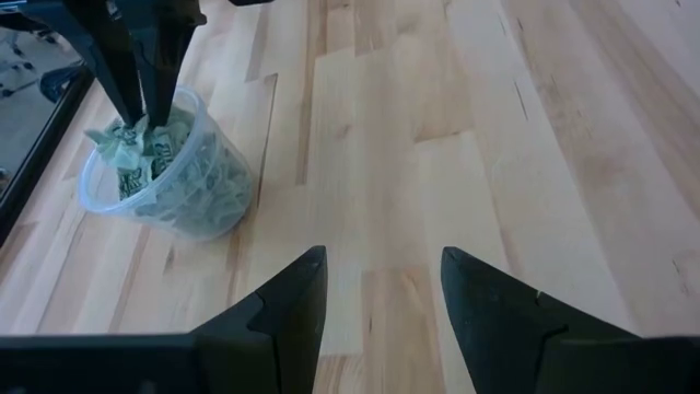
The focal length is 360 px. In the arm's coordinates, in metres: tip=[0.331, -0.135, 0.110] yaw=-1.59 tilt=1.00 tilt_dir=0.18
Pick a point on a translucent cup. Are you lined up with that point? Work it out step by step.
Translucent cup: at (198, 207)
Where the gripper would land if lowered vertically: (430, 342)
Gap right in the image ≈ -0.145 m
Gap up in the image ≈ 0.091 m
Image right, in the arm's axes = (cos(yaw), sin(yaw)) = (cos(-1.59), sin(-1.59)) = (-0.019, -1.000)
Image up, in the arm's axes = (-sin(yaw), cos(yaw)) = (1.000, -0.019)
Move = gap right × image right + gap up × image up = -0.145 × (-0.019, -1.000) + 0.091 × (1.000, -0.019) = (0.094, 0.143) m
Goal = tip + move = (0.331, -0.135) + (0.094, 0.143) = (0.425, 0.008) m
Distance to move = √(0.094² + 0.143²) = 0.171 m
Lined up (within 0.02 m)? 0.171 ≥ 0.02, so no
